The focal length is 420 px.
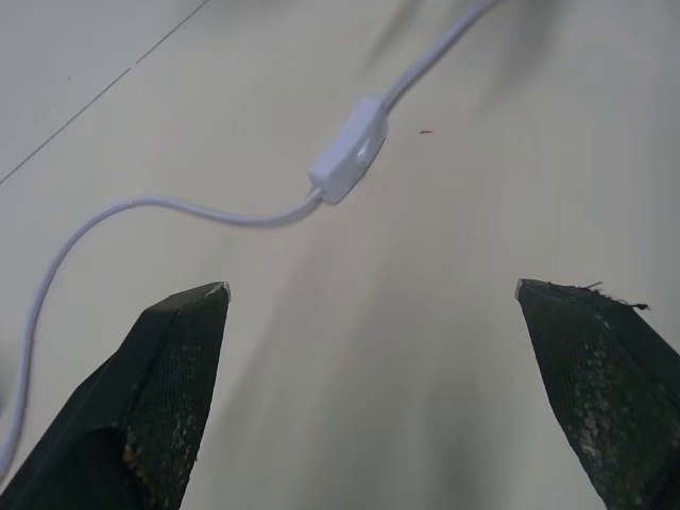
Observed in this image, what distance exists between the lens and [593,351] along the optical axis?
2.83 inches

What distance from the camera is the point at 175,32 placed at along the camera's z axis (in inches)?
13.20

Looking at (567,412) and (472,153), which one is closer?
(567,412)

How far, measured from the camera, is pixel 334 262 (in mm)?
201

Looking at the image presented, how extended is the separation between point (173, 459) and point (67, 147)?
0.281 meters

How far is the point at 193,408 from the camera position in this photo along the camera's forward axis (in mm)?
78

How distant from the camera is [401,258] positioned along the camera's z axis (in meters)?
0.196

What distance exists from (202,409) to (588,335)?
7.3cm

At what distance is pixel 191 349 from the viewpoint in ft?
0.257

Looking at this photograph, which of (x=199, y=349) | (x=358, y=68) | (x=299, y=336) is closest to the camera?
(x=199, y=349)

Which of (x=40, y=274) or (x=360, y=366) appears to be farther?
(x=40, y=274)

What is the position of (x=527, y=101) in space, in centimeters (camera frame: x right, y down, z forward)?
(10.5, -8.7, 23.3)

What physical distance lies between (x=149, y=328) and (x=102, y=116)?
0.916 feet

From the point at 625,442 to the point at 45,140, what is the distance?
349 mm

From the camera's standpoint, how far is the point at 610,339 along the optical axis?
0.068 meters

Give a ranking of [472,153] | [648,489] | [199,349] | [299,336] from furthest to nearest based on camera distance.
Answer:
[472,153] → [299,336] → [199,349] → [648,489]

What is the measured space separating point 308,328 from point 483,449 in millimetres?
84

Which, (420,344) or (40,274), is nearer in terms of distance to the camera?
(420,344)

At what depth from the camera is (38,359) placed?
0.199 metres

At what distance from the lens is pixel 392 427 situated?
0.516ft

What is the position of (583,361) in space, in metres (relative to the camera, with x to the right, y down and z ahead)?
(0.044, 0.019, 0.075)

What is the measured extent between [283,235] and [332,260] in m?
0.030

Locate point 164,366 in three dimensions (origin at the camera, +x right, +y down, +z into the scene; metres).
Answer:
(-0.028, 0.018, 0.067)
